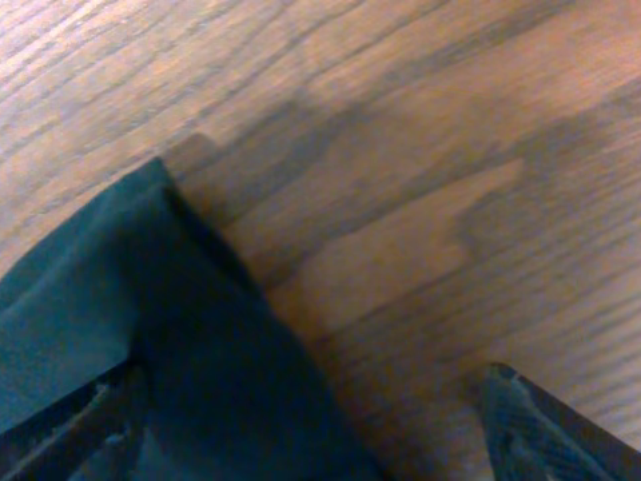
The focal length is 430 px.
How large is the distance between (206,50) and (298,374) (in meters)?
0.094

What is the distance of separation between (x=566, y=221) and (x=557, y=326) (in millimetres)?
24

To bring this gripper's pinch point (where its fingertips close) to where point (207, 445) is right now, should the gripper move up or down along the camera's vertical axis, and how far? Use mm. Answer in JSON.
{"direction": "down", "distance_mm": 18}

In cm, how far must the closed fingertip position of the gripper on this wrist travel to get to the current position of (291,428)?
1.8

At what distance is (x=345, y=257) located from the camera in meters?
0.109

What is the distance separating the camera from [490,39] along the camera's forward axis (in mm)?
107

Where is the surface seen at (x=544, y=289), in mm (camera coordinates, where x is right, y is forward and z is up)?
(51, 99, -11)

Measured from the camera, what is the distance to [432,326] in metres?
0.103

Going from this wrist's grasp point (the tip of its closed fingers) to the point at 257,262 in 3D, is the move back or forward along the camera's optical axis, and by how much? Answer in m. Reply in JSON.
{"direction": "forward", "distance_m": 0.019}

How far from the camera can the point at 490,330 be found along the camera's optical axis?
0.329ft

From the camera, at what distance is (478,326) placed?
101 millimetres

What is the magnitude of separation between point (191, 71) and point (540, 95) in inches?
3.66

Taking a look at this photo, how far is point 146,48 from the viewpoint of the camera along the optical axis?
12.8 cm

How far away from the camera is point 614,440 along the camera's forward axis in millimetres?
65

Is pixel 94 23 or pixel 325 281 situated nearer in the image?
pixel 325 281

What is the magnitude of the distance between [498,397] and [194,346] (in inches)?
2.88

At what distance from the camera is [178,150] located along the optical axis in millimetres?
122

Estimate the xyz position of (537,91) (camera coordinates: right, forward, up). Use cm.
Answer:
(5.2, 10.3, 3.5)

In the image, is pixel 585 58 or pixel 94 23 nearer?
pixel 585 58

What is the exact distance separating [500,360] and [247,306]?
62 millimetres

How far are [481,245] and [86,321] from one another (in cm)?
10.4

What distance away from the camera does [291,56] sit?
0.386ft

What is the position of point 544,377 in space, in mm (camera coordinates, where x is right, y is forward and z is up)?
(50, 97, -31)

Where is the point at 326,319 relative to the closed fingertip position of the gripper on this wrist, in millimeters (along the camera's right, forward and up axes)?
(3, 14, 15)
